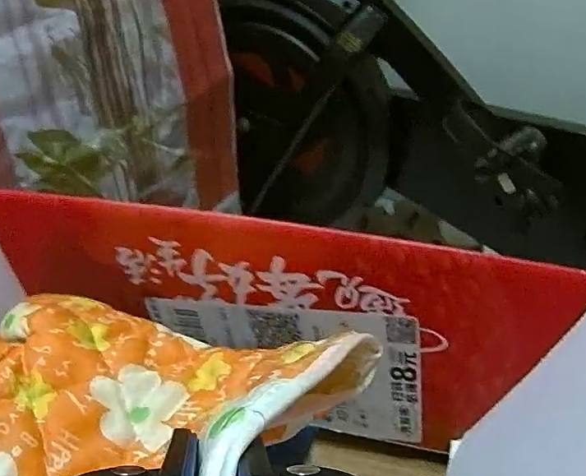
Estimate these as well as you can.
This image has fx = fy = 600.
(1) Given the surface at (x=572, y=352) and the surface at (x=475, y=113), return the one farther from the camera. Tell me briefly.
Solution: Farther: the surface at (x=475, y=113)
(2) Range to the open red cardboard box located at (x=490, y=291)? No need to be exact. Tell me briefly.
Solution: 23 centimeters, roughly.
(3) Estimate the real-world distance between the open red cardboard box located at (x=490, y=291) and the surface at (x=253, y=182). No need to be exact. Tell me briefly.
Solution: ~97 centimeters
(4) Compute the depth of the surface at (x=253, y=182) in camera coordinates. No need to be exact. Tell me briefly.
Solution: Roughly 117 centimeters from the viewpoint.
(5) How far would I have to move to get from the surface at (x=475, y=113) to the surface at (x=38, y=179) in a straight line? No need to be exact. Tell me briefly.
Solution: roughly 55 centimeters
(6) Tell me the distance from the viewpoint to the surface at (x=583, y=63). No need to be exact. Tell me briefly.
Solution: Depth: 98 centimeters.
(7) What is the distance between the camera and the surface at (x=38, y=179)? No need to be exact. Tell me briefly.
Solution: That's 74 centimeters.
